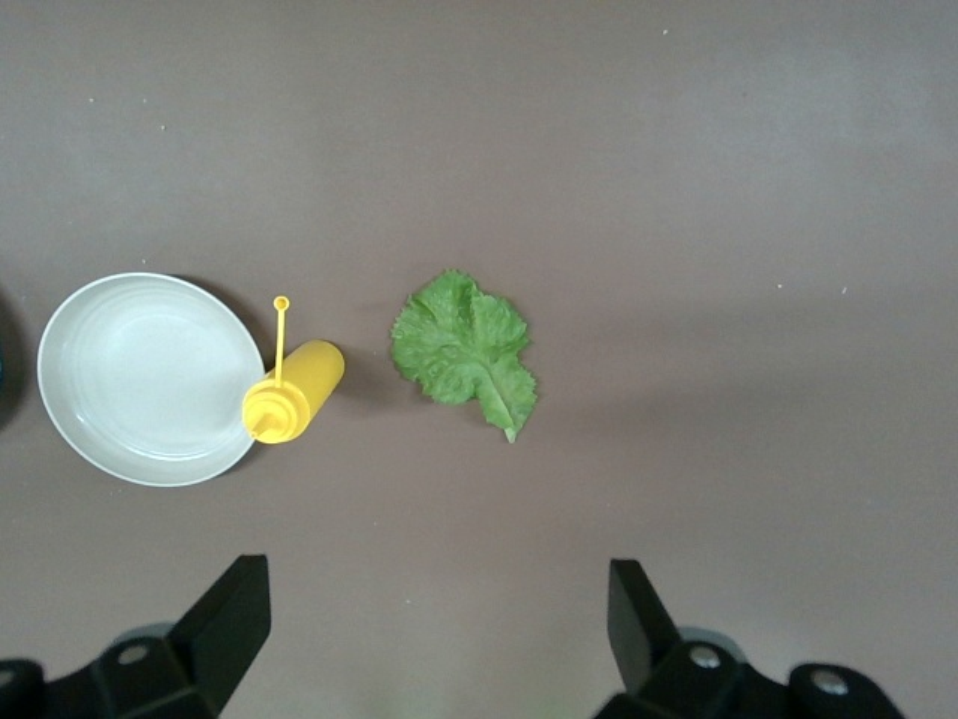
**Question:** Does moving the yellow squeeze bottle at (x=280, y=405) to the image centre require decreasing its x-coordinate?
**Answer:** No

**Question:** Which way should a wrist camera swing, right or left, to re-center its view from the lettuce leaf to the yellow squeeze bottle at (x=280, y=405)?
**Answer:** Left

